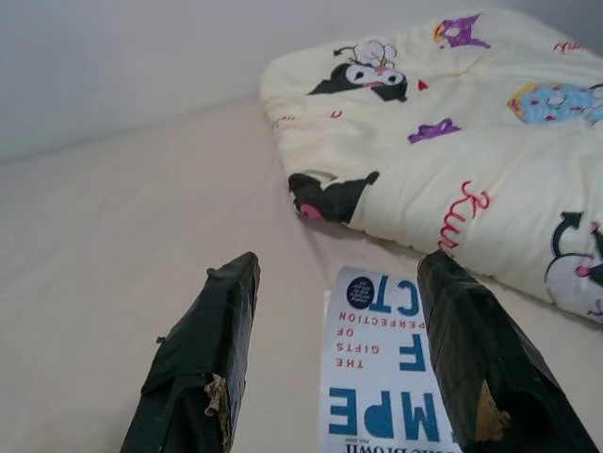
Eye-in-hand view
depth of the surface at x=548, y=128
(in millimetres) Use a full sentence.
Measured from the camera, the surface at x=548, y=128 is 463 mm away.
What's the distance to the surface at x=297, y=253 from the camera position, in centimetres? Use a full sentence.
The range from the camera to the surface at x=297, y=253 is 52.9 cm.
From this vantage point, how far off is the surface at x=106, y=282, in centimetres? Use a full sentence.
The surface at x=106, y=282 sits 57.4 cm from the camera.
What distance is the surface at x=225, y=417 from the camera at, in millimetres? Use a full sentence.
The surface at x=225, y=417 has a depth from the camera of 68 mm.
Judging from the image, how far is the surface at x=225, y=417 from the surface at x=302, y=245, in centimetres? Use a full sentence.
The straight-line distance between the surface at x=225, y=417 and the surface at x=302, y=245 is 46.9 cm.
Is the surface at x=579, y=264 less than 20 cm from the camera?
No
